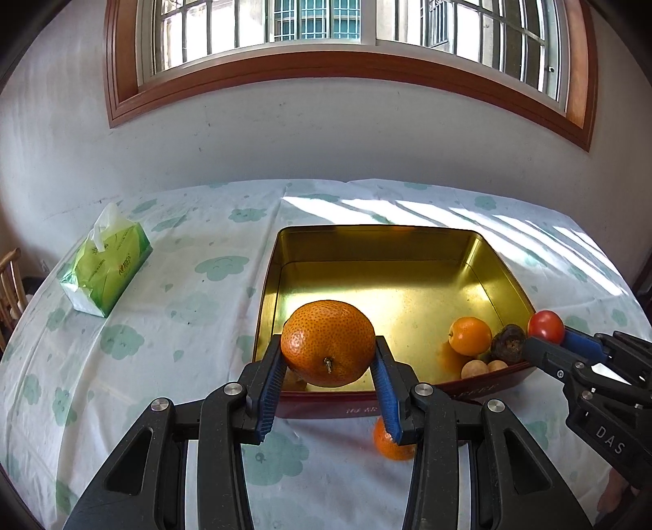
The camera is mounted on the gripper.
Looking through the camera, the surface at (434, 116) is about 470 millimetres away.
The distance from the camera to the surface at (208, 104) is 464 millimetres.
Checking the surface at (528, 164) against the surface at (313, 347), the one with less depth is the surface at (313, 347).
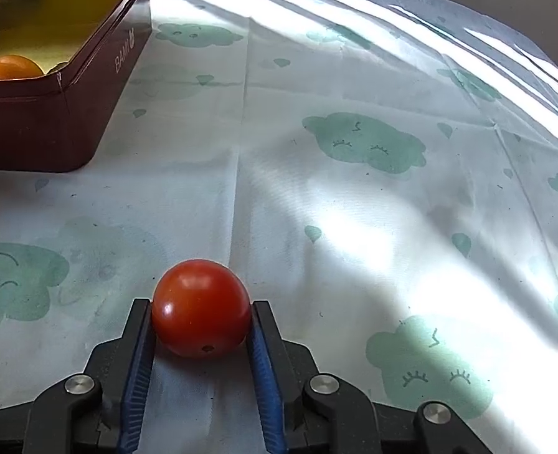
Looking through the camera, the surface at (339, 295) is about 143 millimetres away.
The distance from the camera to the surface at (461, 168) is 207 millimetres.
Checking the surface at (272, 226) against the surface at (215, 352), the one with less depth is the surface at (215, 352).
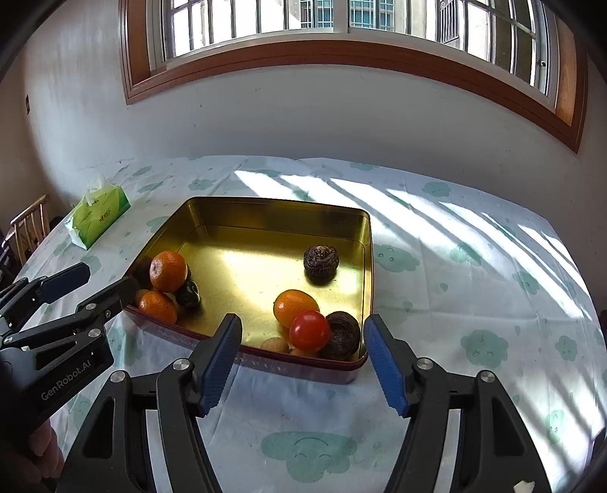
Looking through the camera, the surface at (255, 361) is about 160 millimetres away.
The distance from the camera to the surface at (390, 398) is 70 millimetres.
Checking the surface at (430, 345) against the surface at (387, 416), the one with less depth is the surface at (387, 416).
